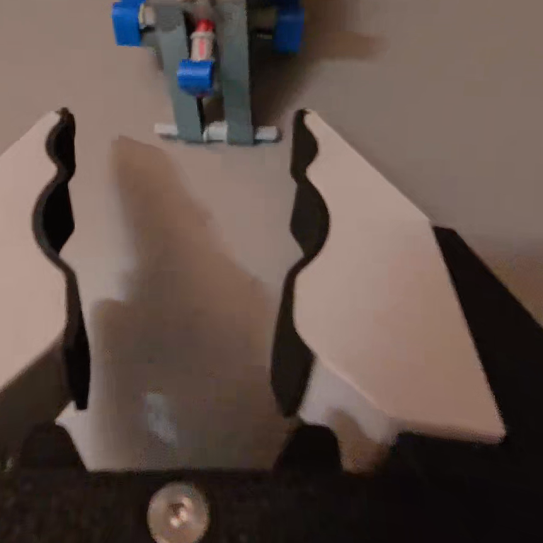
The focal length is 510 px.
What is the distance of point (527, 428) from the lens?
7.3 cm

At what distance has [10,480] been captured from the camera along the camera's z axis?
5.4 cm

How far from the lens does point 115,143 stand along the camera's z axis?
16.1 cm

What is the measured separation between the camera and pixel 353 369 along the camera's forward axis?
0.247 feet

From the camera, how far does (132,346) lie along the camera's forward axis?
15.4 cm

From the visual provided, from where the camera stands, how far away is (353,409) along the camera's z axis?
7.3cm

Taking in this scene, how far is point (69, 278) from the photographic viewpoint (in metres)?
0.079
